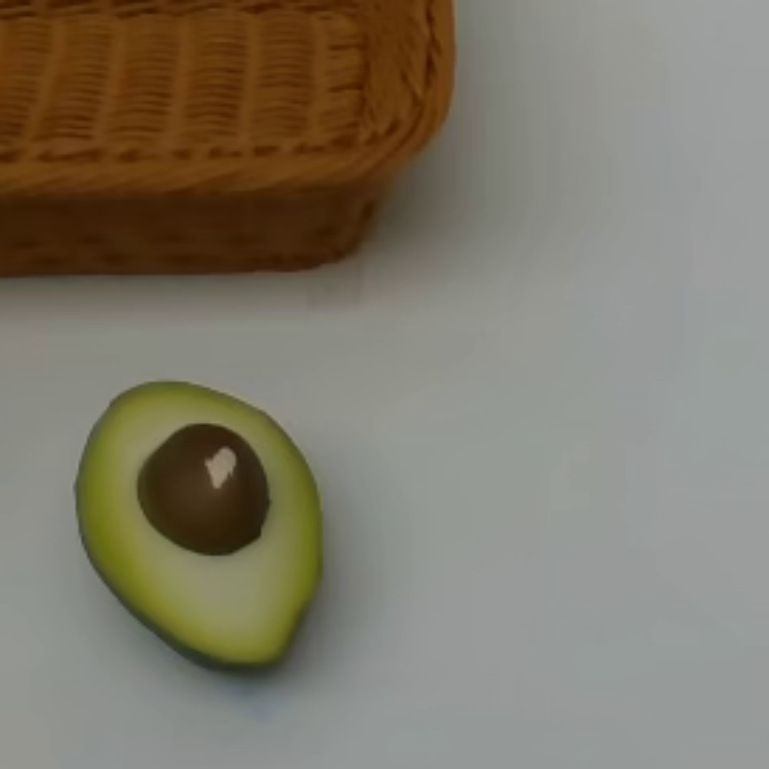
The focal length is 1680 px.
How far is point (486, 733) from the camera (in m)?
0.44
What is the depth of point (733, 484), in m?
0.49
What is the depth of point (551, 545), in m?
0.48
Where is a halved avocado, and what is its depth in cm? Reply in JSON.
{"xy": [200, 506], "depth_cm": 44.1}
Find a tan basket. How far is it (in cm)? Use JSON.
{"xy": [186, 43], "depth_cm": 66.2}
